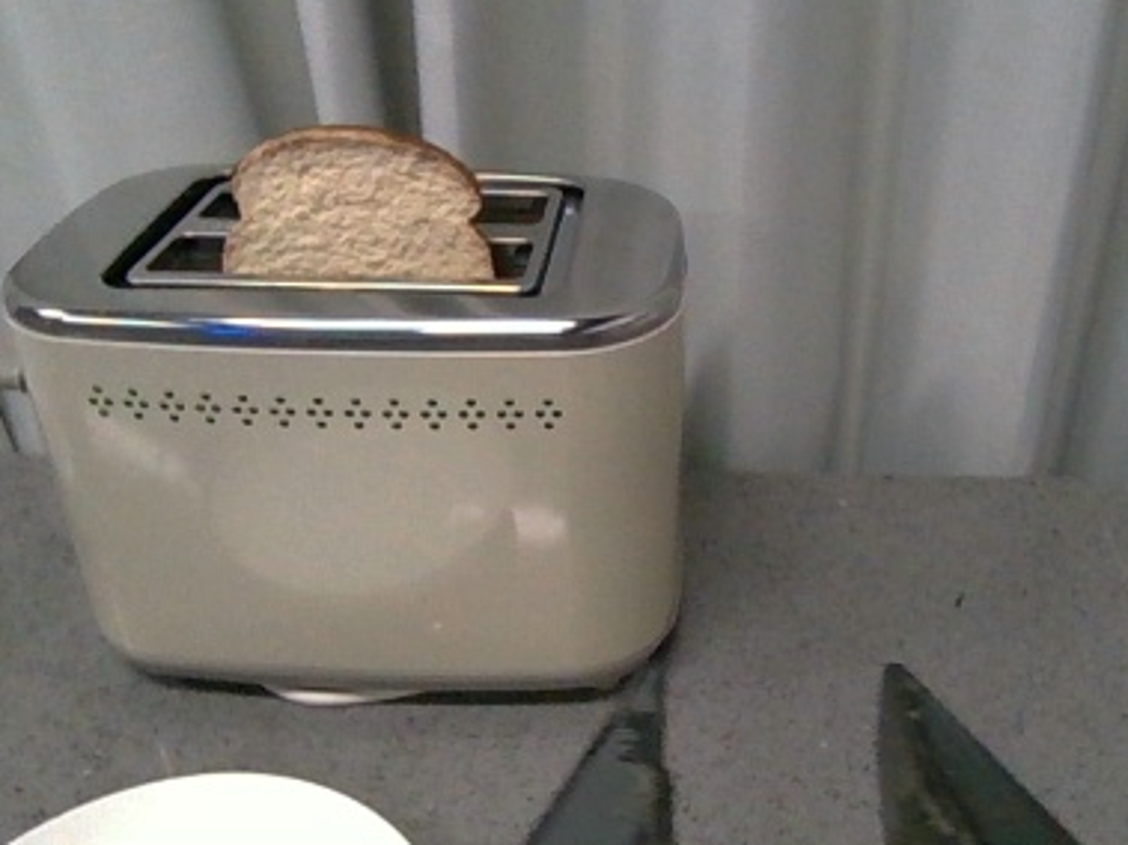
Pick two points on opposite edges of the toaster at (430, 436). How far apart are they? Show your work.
Real size ~ 23.4 cm
Opposite edges: (42, 430), (678, 440)
Size in pixels = sqrt((678 - 42)**2 + (440 - 430)**2) = 636 px
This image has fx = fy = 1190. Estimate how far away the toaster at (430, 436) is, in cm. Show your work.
Distance = focal length * real size / size in pixels = 1190 * 23.4 / 636 = 43.8 cm
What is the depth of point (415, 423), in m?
0.413
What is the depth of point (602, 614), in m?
0.467
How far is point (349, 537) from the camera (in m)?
0.441
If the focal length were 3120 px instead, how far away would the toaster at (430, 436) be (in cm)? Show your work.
Distance = focal length * real size / size in pixels = 3120 * 23.4 / 636 = 114.8 cm
